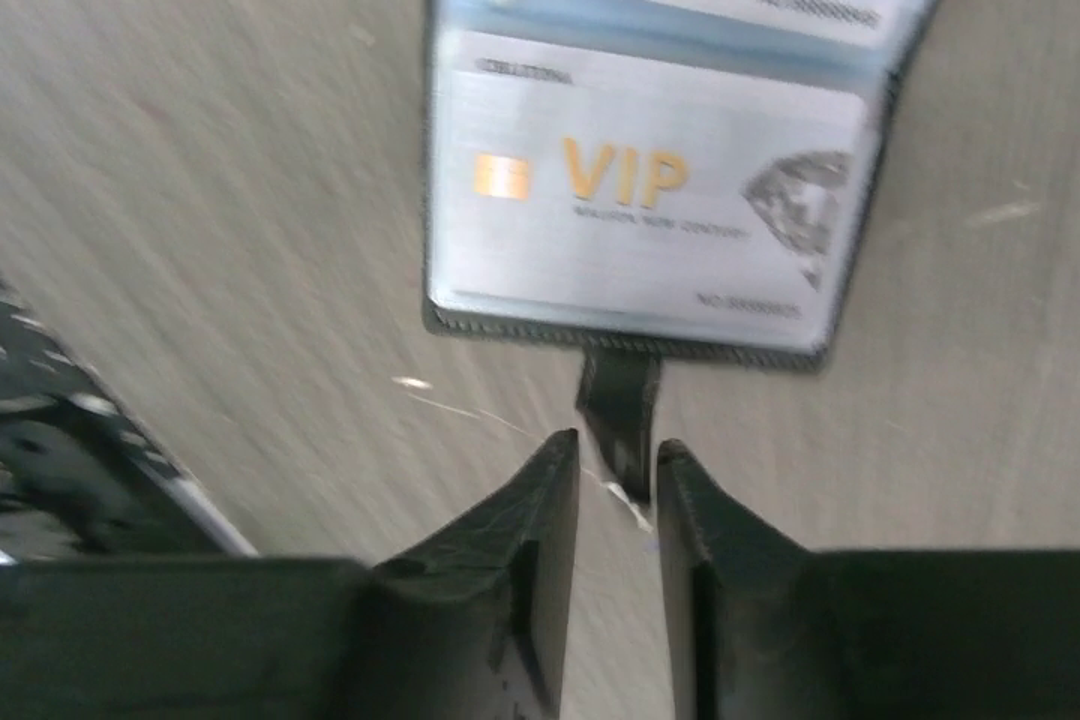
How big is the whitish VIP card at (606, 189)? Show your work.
True size ≈ 9.9 cm
Edge pixels: (433, 167), (857, 222)
Apparent size = √((857 − 433)² + (222 − 167)²) = 428 px
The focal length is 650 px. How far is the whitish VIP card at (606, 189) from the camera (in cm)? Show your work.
Distance from the camera = focal length × true size / apparent size = 650 × 9.9 / 428 = 15.0 cm
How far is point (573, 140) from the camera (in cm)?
14.0
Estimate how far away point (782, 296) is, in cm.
16.6
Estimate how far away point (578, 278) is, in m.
0.16
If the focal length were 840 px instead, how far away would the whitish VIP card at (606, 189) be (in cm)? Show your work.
Distance from the camera = focal length × true size / apparent size = 840 × 9.9 / 428 = 19.4 cm
